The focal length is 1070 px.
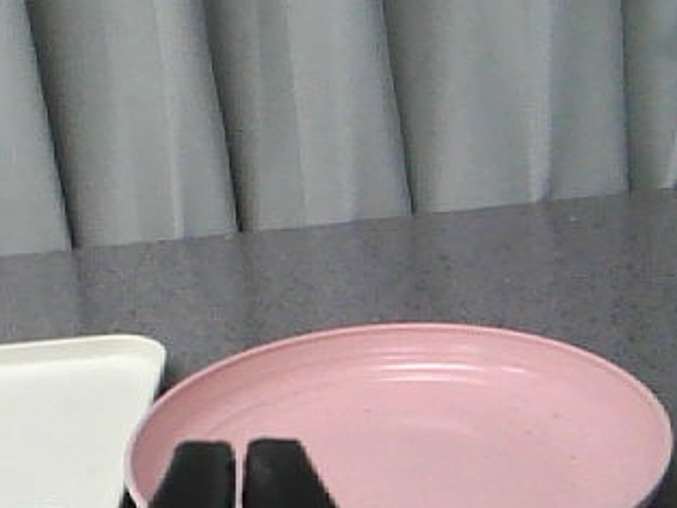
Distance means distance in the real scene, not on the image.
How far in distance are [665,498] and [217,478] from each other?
1.068ft

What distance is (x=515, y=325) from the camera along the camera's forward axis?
567mm

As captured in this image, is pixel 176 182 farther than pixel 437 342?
Yes

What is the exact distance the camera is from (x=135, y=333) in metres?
0.606

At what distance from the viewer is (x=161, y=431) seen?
0.428 meters

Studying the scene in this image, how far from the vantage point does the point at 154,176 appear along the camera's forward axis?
0.797m

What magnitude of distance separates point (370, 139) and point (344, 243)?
0.280ft

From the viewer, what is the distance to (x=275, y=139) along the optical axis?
31.45 inches

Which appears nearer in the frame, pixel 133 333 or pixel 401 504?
pixel 401 504

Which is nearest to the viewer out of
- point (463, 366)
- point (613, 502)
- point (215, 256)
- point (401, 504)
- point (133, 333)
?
point (613, 502)

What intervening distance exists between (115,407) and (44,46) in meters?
0.367

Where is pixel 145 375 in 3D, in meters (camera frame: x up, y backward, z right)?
(-0.060, -0.526, -0.095)

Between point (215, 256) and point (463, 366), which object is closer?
point (463, 366)

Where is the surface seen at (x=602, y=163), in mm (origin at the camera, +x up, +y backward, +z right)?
(66, -798, 189)

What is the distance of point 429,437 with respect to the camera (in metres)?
0.438

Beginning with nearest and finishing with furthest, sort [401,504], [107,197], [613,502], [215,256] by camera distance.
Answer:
[613,502]
[401,504]
[215,256]
[107,197]

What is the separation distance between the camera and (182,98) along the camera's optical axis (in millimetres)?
764

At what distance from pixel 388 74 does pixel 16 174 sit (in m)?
0.282

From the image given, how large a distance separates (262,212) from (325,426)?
1.227ft

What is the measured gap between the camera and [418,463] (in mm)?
420

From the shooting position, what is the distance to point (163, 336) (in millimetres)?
597

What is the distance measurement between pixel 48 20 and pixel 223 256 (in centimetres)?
21.4

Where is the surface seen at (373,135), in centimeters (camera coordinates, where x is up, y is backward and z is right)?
(8.6, -78.1, 2.5)
